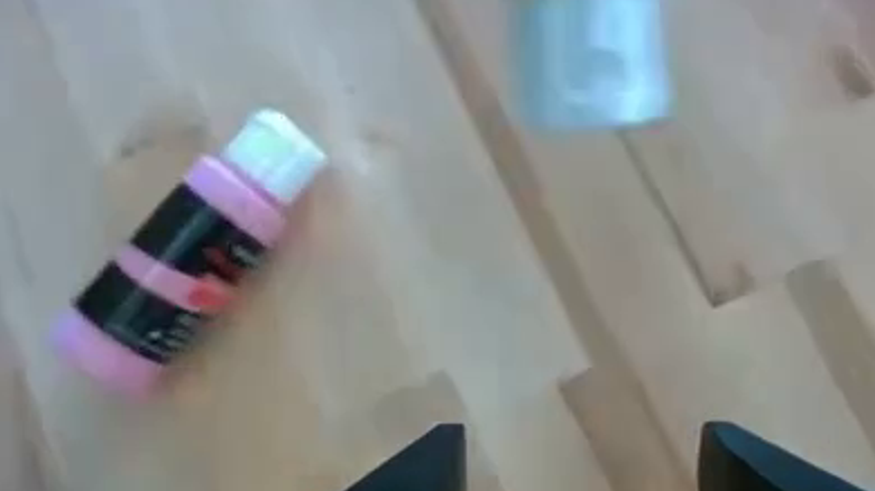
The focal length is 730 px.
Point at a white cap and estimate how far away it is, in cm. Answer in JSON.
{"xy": [591, 57], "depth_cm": 11.4}
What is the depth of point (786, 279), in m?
0.241
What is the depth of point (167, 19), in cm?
27.3
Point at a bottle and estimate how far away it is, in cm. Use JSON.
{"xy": [137, 317], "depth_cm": 21.9}
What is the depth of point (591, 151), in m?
0.254
